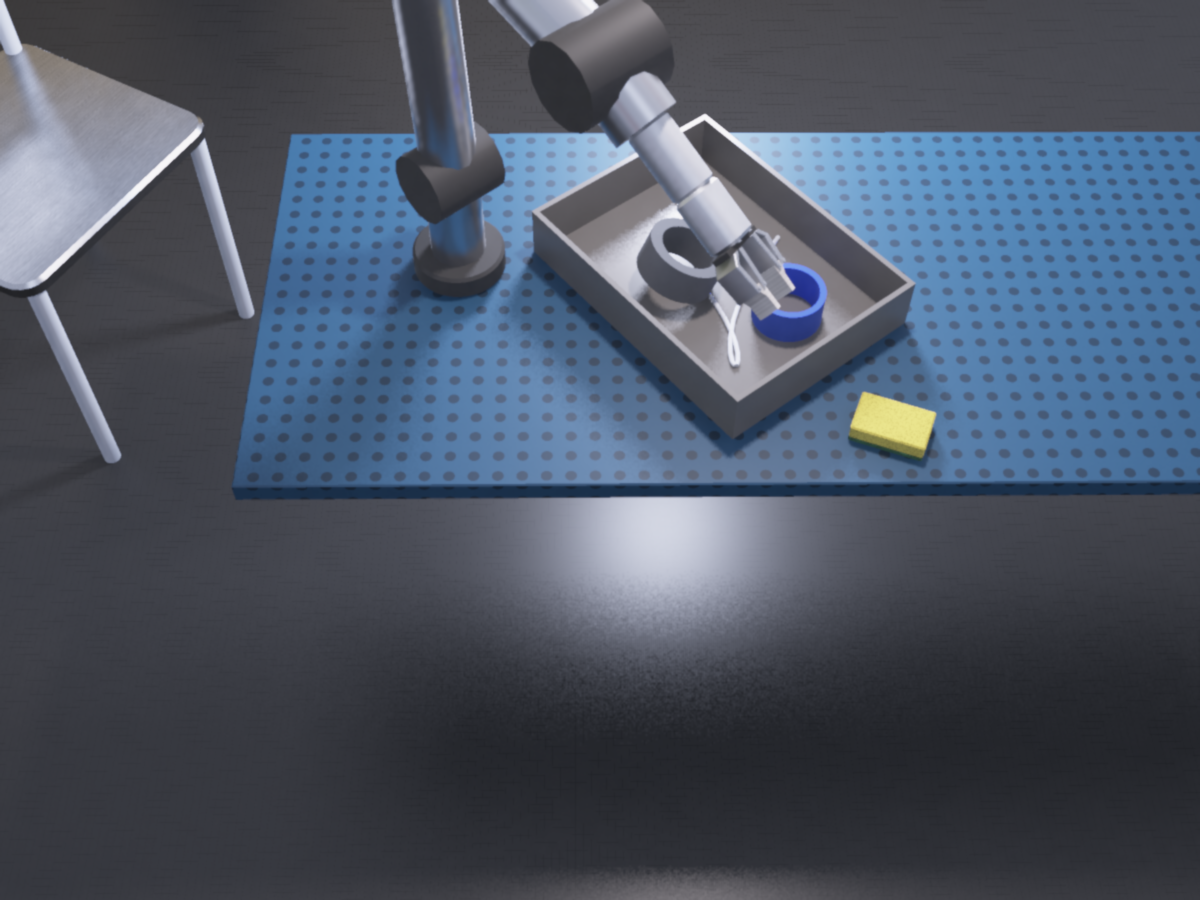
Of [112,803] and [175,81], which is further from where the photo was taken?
[175,81]

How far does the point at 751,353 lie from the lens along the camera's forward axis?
1820 mm

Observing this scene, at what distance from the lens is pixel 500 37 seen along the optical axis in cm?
316.2

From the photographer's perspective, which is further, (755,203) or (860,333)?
(755,203)

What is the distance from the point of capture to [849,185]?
2002 millimetres

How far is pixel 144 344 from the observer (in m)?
2.644

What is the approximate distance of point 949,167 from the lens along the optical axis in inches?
79.69

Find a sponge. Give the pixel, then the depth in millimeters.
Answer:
[891, 426], 1725 millimeters

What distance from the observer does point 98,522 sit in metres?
2.416

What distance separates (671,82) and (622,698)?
1.454 metres

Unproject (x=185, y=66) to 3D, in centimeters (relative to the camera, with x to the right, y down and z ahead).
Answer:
(-89.7, -83.0, 309.9)

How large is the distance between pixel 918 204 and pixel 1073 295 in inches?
9.74

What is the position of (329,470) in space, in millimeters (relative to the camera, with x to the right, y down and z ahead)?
(-324, 25, 1714)

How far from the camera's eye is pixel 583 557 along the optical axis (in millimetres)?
2382

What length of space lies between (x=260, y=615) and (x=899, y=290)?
1.160 metres

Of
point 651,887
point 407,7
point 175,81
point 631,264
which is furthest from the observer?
point 175,81

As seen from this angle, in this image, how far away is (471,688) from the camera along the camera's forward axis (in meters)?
2.241

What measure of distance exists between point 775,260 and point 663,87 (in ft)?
0.644
